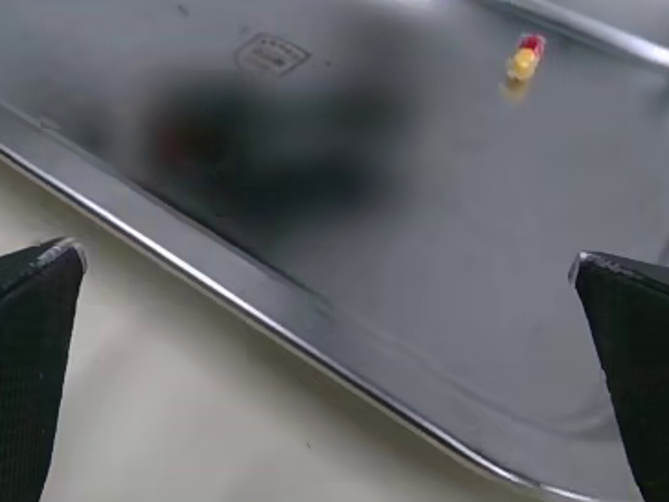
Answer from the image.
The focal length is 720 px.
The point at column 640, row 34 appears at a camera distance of 10.5in.
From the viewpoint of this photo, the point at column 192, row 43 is 9.0in away.
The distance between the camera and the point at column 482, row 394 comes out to 6.1in.
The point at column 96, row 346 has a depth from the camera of 5.8in.
